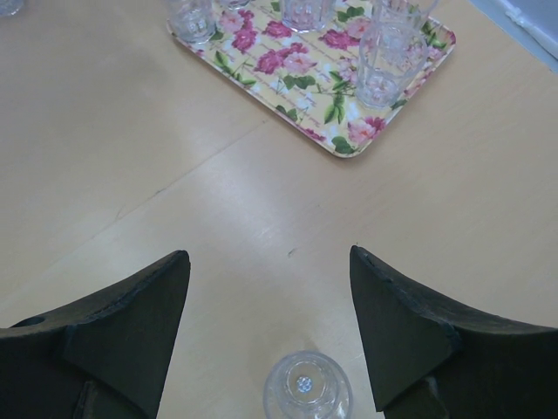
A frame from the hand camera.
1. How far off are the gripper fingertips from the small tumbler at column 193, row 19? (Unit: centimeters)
39.0 centimeters
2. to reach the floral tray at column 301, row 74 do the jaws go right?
Yes
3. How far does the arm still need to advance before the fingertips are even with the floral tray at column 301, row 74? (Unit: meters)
0.300 meters
